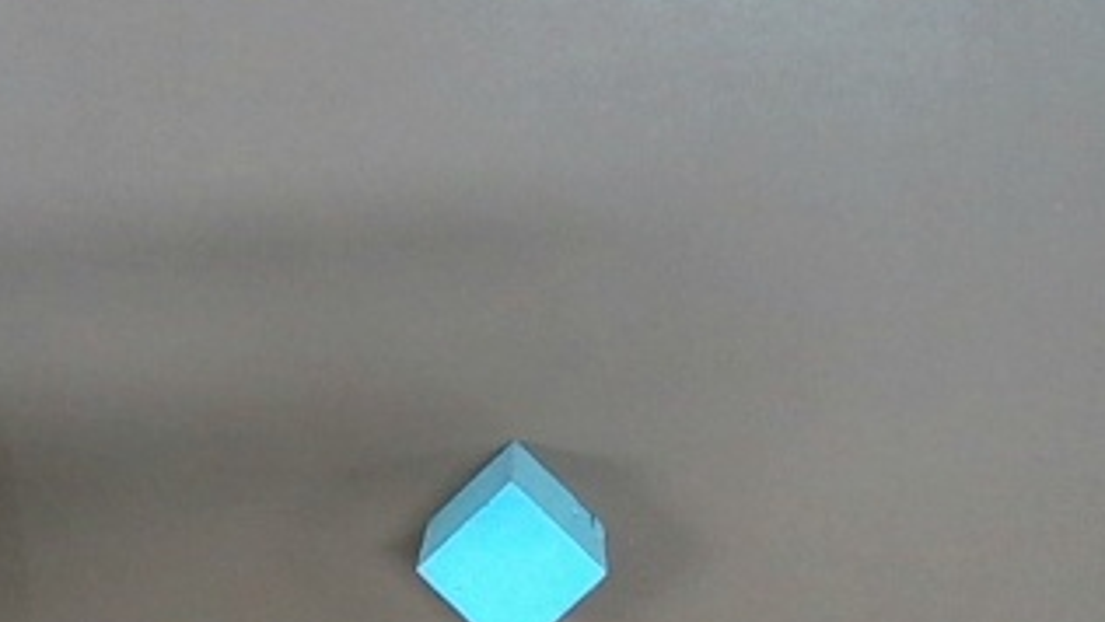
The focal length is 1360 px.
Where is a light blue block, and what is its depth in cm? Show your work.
Position in the image: (515, 546)
Opposite edges: (457, 610), (573, 494)
Size in pixels = sqrt((573 - 457)^2 + (610 - 494)^2) = 164 px
True size: about 7.3 cm
Distance from the camera = focal length * true size / size in pixels = 1360 * 7.3 / 164 = 60.5 cm
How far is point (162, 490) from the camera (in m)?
0.64
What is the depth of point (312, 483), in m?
0.64
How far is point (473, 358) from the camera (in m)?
0.62
